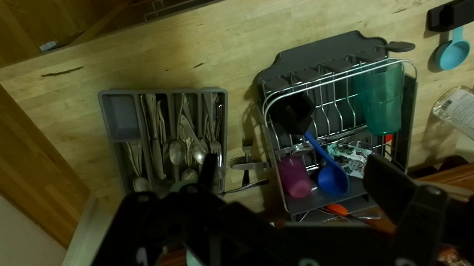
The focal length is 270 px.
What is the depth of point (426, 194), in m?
0.112
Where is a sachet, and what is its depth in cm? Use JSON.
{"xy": [350, 159], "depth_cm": 64.4}
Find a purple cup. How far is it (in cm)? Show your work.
Location: (294, 180)
Opposite edges: (287, 156), (301, 197)
Apparent span = √((301 - 287)² + (197 - 156)²) = 43 px
Physical span ≈ 10.7 cm
Depth = focal length · physical span / apparent span = 270 · 10.7 / 43 = 67.2 cm
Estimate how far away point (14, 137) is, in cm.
154.9
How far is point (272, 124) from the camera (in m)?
0.613
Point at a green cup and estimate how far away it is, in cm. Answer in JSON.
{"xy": [383, 99], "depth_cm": 52.9}
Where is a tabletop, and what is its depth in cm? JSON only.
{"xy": [148, 47], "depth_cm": 54.0}
